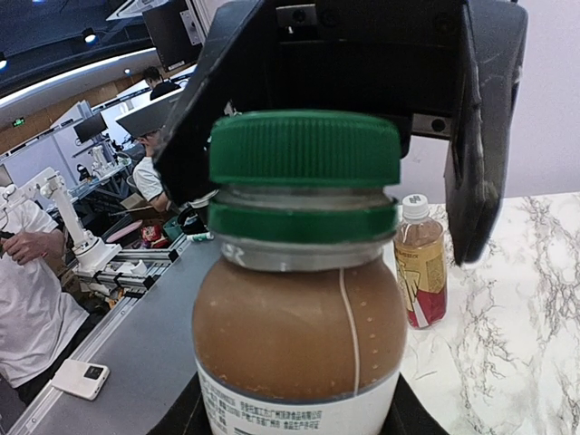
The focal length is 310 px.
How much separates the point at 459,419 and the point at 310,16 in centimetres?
38.5

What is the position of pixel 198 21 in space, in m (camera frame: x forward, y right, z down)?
(0.638, -0.201, -0.468)

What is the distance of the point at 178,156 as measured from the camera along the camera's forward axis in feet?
0.23

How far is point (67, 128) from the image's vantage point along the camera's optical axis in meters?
2.77

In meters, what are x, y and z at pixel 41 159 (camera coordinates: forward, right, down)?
(2.574, -2.530, -0.589)

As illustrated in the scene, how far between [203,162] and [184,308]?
1.936ft

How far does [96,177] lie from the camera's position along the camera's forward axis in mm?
2819

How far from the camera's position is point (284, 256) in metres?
0.05

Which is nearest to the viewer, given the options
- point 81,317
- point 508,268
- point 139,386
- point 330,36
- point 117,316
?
point 330,36

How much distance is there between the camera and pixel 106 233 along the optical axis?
275.5 centimetres

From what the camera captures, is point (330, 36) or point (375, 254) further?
point (330, 36)

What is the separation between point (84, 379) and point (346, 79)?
0.66 m

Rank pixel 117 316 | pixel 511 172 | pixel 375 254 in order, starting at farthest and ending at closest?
pixel 117 316 > pixel 511 172 > pixel 375 254

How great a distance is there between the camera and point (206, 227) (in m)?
0.84

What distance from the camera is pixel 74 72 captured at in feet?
12.24

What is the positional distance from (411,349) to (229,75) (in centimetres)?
40.1

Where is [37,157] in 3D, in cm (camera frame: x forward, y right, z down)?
(253.1, -254.9, -60.4)

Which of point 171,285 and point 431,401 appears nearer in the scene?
point 431,401

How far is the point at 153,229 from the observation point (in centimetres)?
248.9

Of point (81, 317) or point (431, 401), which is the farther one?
point (81, 317)

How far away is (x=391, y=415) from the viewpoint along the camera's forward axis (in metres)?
0.06

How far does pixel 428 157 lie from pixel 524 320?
0.41 meters

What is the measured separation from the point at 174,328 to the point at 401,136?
1.870 ft
